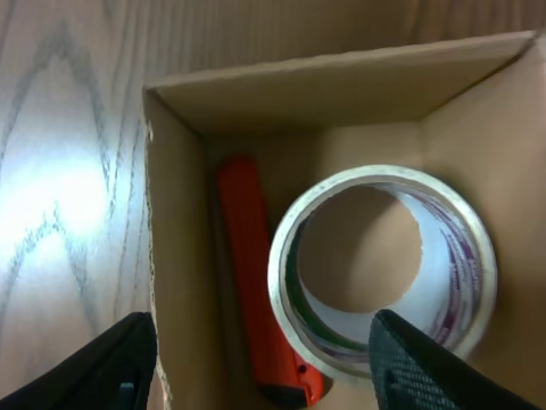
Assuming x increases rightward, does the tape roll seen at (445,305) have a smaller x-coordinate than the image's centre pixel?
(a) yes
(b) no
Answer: b
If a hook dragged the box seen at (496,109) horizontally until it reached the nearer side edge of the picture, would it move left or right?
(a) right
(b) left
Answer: a
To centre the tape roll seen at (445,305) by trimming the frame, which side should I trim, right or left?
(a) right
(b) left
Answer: b
